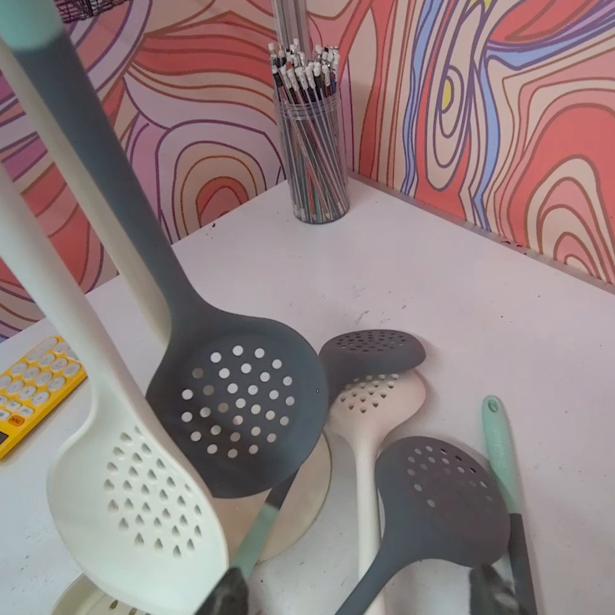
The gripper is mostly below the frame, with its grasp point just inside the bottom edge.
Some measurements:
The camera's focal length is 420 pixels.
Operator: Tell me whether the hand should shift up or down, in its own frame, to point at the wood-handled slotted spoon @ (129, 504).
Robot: Down
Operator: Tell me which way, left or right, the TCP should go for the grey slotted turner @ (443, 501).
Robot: Right
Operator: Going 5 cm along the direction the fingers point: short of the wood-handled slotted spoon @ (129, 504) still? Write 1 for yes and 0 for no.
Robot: 1
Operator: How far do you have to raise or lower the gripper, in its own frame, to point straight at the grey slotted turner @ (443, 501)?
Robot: 12.4 cm down
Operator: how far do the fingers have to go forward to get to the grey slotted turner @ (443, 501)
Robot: 14.9 cm
